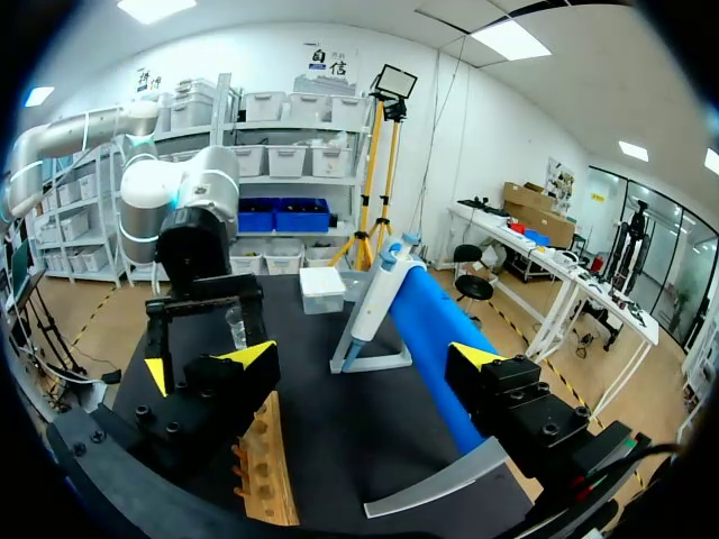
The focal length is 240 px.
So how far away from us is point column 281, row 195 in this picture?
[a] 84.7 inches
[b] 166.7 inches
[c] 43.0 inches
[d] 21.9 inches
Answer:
a
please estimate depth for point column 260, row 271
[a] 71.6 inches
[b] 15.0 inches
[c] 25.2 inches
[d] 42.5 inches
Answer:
a
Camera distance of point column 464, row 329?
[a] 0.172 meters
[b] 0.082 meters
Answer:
a
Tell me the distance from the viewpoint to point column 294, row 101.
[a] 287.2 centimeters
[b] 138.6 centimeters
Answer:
b
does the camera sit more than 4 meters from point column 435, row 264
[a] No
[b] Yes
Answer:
a
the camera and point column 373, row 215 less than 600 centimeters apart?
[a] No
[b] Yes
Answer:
b
